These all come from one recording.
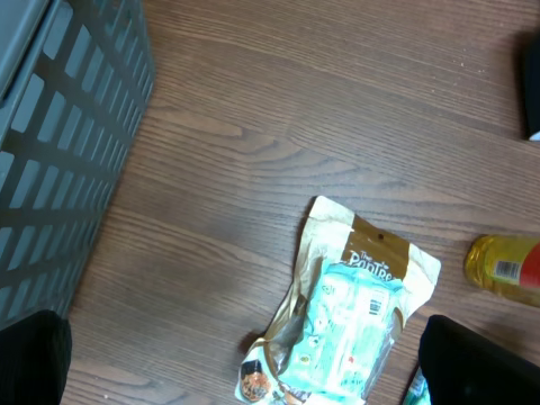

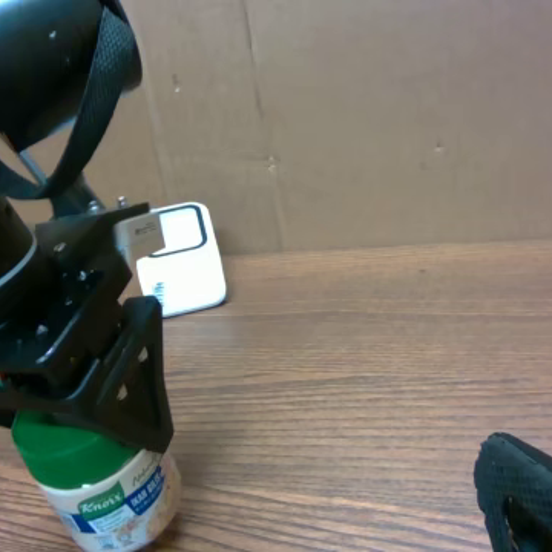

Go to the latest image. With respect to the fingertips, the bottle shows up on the left side of the frame.
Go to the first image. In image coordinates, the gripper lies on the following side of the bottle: left.
